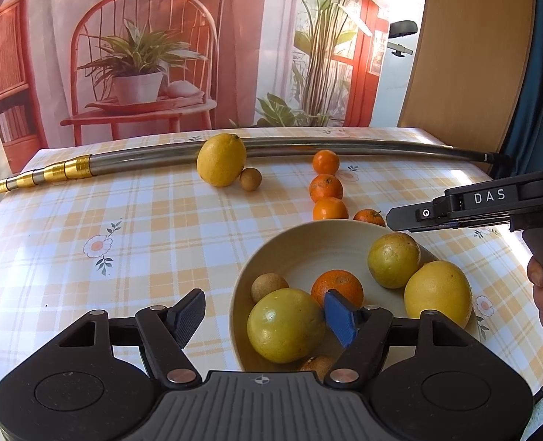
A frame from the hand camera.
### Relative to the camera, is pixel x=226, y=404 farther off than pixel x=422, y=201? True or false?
False.

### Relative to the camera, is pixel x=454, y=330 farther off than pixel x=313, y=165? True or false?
False.

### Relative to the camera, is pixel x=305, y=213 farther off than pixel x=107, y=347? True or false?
True.

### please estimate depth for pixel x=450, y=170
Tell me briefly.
About 17.7 in.

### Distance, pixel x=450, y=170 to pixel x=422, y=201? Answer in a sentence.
It's about 7.1 in.

